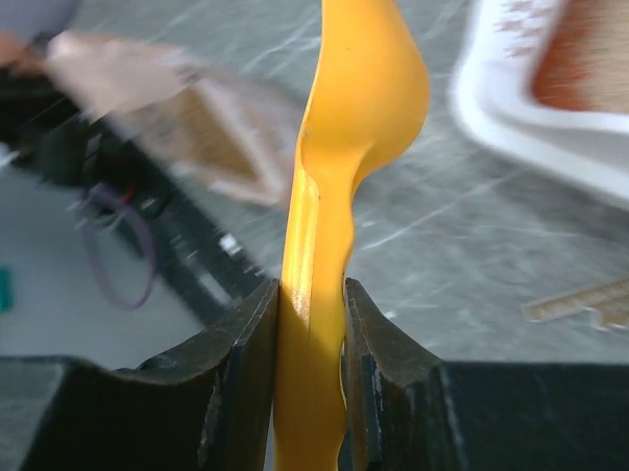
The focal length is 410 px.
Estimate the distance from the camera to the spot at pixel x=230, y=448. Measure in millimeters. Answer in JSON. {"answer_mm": 71}
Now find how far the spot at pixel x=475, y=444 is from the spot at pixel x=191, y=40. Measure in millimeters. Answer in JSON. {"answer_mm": 647}
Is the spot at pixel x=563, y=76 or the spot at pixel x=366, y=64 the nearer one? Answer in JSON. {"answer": "spot at pixel x=366, y=64"}
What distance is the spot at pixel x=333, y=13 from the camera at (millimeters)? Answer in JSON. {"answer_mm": 134}
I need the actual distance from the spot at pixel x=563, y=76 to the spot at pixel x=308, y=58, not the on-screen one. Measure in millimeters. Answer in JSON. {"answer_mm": 286}
